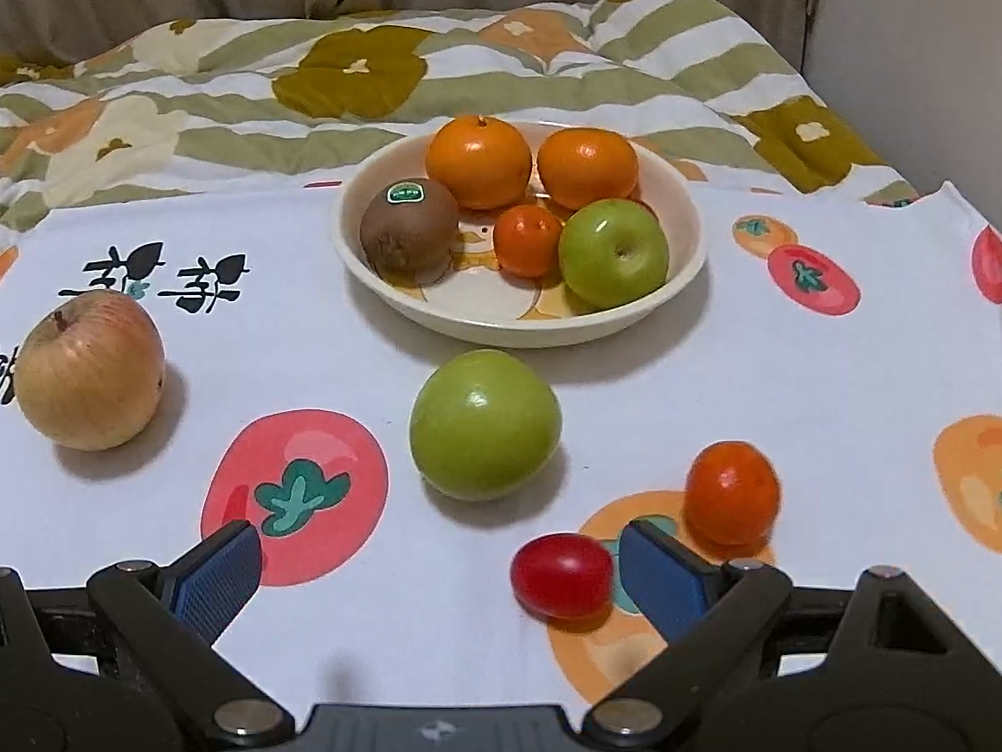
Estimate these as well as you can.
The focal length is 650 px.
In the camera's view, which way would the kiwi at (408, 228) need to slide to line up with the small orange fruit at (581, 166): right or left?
Right

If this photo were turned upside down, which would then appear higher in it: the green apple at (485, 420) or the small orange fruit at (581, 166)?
The green apple

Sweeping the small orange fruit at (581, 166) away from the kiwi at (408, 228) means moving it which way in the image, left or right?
Right

